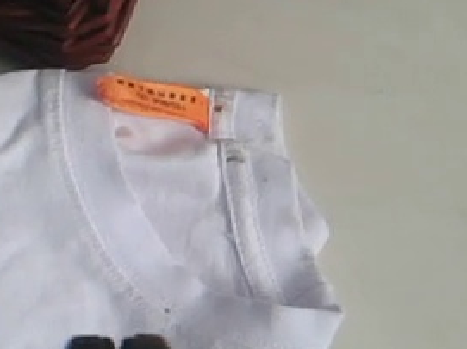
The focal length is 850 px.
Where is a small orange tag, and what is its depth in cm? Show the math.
Pixel: (128, 93)
Edge pixels: (99, 84), (209, 112)
Size in the image = sqrt((209 - 99)**2 + (112 - 84)**2) = 114 px
Physical size ~ 4.4 cm
Distance = focal length * physical size / size in the image = 850 * 4.4 / 114 = 32.8 cm
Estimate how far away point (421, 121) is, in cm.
32.5
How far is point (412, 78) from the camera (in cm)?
33.3
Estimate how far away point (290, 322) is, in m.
0.297
